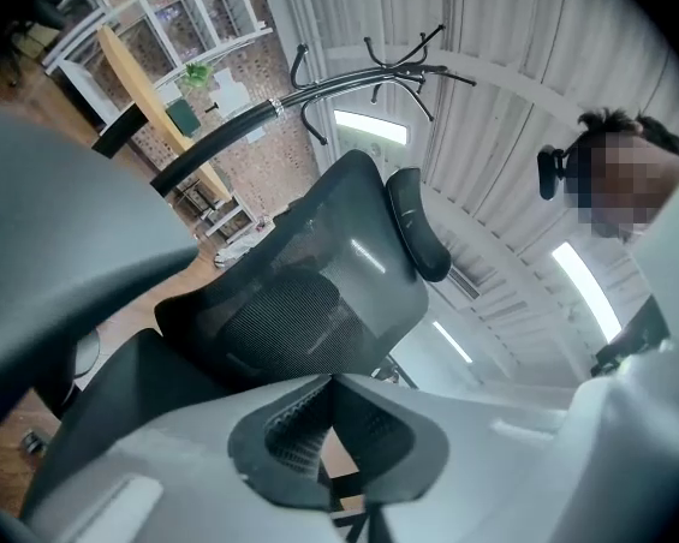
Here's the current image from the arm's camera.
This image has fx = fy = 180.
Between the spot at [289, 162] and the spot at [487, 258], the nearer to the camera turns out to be the spot at [487, 258].
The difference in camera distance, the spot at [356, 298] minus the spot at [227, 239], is -8 feet.
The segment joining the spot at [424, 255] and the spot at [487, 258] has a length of 7 feet.
